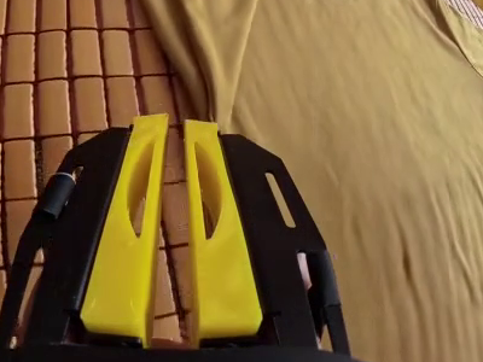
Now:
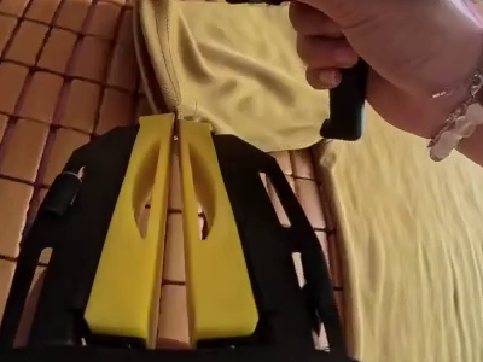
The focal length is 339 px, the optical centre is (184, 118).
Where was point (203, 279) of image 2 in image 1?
moved
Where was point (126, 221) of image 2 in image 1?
moved
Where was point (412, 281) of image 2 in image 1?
hidden
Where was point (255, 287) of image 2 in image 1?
on the gripper
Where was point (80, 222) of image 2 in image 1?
on the gripper
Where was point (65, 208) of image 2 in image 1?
on the gripper
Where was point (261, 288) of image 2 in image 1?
on the gripper
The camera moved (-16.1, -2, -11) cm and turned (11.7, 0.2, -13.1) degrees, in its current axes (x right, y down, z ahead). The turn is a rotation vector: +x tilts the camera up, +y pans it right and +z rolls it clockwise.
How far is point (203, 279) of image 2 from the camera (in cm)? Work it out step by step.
Match in image 1: it moved, so can't triangulate
Depth ~ 6.9 cm
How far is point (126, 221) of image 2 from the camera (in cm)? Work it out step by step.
Match in image 1: it moved, so can't triangulate
Depth ~ 8.1 cm
